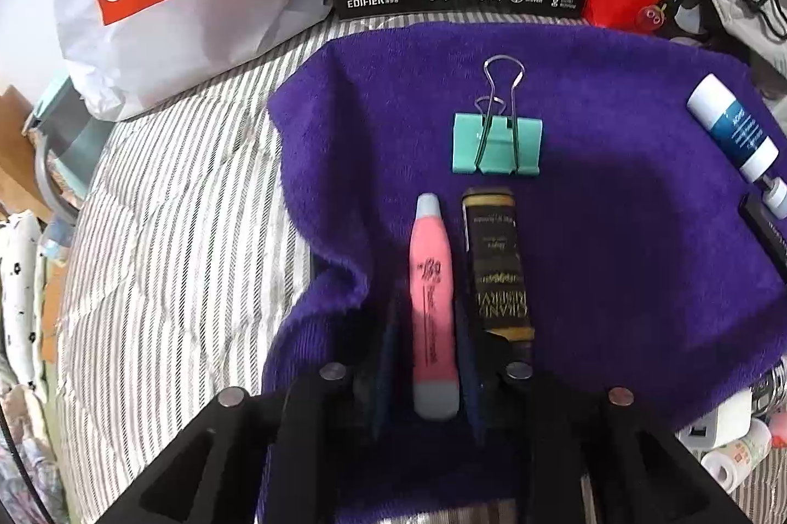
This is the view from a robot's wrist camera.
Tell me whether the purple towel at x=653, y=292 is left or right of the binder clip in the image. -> right
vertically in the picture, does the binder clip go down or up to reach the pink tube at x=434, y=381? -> down
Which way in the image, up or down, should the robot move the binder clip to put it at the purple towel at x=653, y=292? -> down
